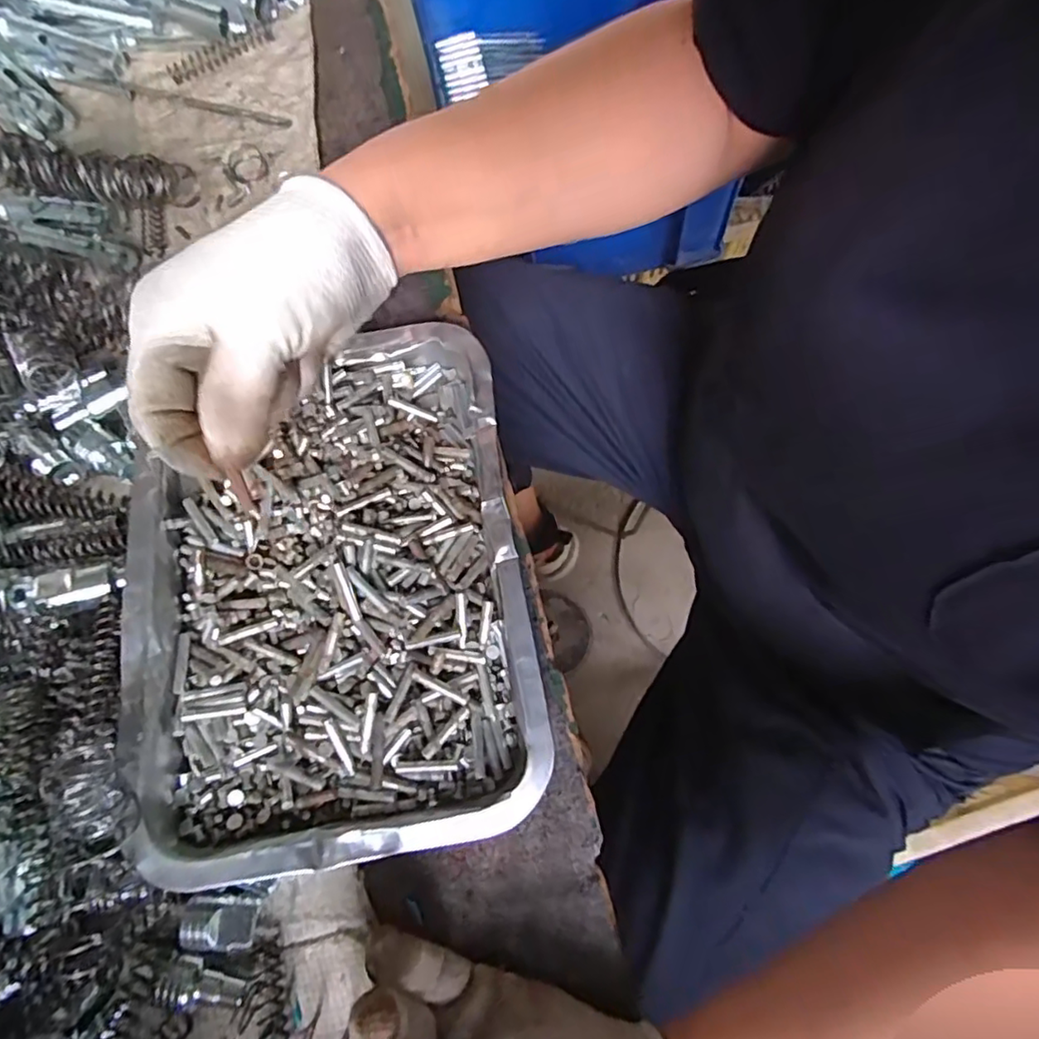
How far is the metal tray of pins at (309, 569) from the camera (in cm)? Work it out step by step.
Endpoints: (359, 334), (356, 864)
Actual size ≈ 25.4 cm
Size in pixels = √((359 − 356)² + (864 − 334)²) = 530 px
Focal length ≈ 600 px
Distance from the camera = focal length × actual size ÷ size in pixels = 600 × 25.4 ÷ 530 = 28.8 cm
